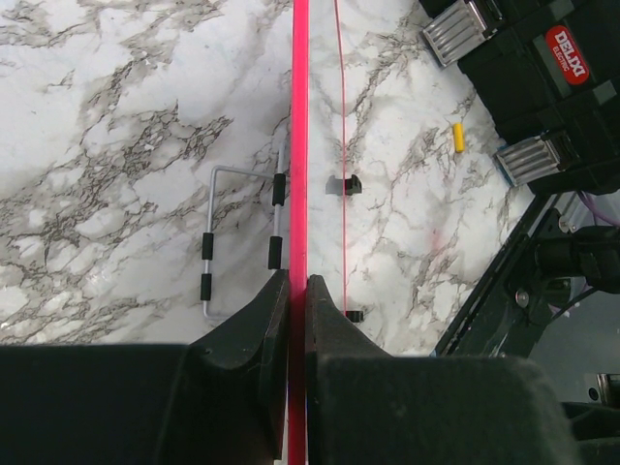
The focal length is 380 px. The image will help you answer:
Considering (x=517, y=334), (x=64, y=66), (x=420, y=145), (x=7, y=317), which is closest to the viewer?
(x=7, y=317)

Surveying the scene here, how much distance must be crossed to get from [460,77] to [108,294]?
57.0 cm

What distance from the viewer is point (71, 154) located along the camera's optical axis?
1.080ft

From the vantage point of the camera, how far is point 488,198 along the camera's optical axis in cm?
58.3

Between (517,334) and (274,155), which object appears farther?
(517,334)

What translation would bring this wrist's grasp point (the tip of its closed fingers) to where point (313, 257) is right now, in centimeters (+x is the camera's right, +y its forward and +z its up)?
(0.7, 27.9, -0.4)

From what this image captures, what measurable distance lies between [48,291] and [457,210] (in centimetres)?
49.6

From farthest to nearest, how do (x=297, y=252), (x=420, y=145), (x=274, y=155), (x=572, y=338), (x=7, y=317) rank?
(x=572, y=338), (x=420, y=145), (x=274, y=155), (x=7, y=317), (x=297, y=252)

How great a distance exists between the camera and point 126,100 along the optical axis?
35.6cm

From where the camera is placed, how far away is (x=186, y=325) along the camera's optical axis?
0.36m

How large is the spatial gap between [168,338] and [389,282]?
26.5 centimetres

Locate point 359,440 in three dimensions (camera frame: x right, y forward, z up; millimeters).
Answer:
(4, 30, -16)

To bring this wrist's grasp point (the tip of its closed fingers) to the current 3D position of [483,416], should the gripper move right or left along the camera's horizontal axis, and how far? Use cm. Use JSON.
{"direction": "right", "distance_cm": 2.1}

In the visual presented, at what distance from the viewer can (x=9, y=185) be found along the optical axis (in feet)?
1.00

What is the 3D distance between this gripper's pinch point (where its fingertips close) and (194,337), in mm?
247

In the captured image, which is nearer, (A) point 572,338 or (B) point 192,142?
(B) point 192,142

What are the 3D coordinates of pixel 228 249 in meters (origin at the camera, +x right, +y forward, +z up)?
(-0.086, 0.385, -0.013)

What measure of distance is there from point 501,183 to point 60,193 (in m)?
0.59

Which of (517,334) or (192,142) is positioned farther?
(517,334)

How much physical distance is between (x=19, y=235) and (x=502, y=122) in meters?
0.64

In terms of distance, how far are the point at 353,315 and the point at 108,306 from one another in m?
0.24

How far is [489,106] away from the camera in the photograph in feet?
1.96

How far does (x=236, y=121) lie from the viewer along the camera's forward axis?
0.41 meters

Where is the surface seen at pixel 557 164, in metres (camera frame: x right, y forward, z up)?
(0.359, 0.550, 0.107)

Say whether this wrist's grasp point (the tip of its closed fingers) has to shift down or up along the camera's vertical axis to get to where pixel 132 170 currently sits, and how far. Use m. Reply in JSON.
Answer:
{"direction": "up", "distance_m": 0.081}

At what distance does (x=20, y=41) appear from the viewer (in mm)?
322

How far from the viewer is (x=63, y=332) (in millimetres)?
311
